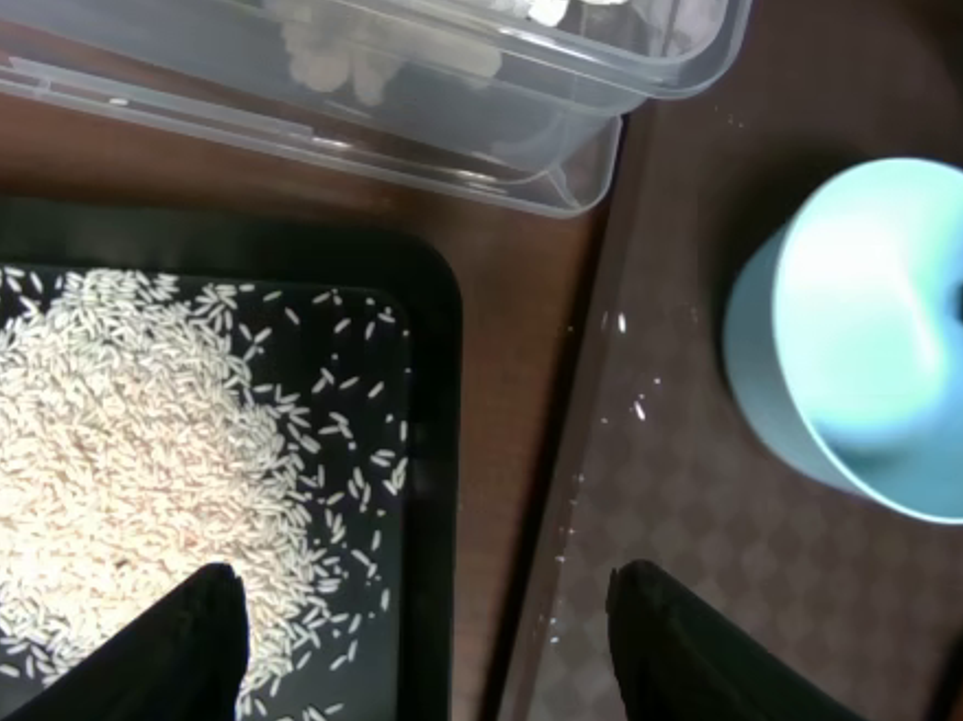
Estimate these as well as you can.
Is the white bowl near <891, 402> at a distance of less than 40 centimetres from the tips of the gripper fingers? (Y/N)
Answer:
Y
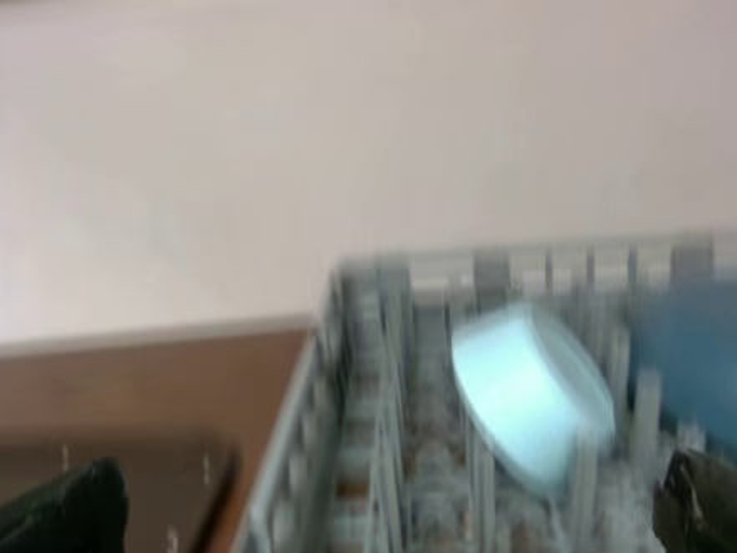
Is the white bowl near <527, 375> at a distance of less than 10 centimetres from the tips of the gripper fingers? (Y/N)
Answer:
N
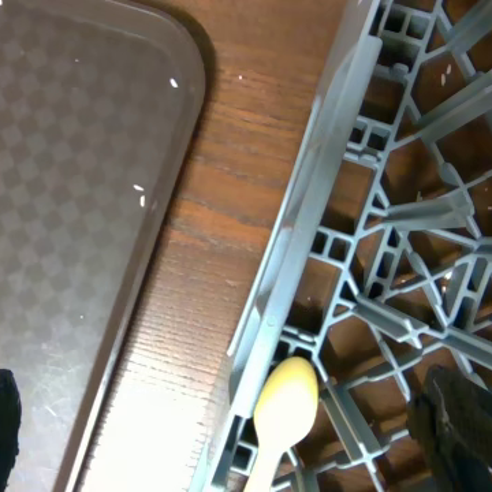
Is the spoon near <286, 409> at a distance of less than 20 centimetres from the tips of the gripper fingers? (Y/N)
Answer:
Y
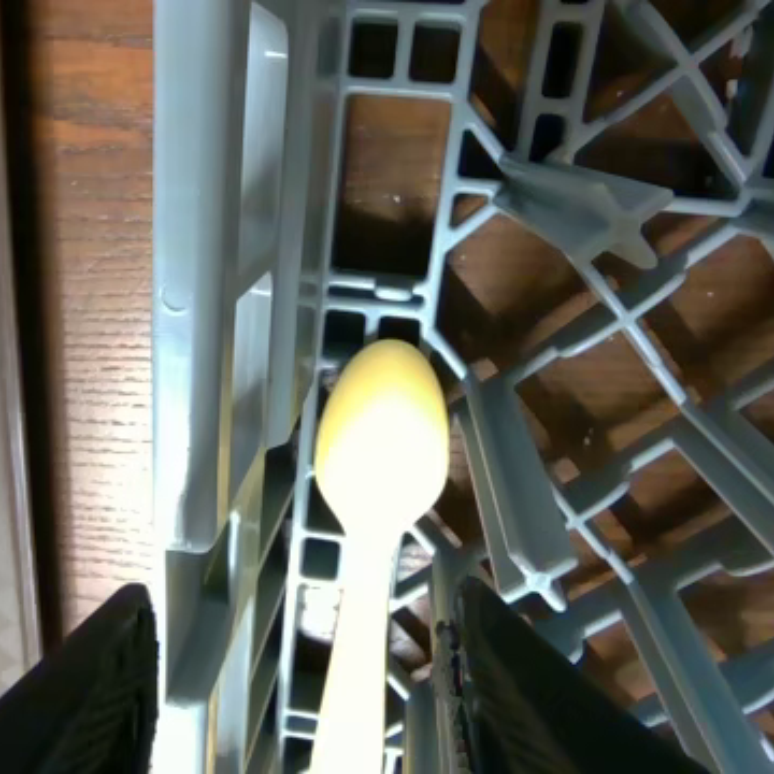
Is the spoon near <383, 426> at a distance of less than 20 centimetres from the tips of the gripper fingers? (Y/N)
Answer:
Y
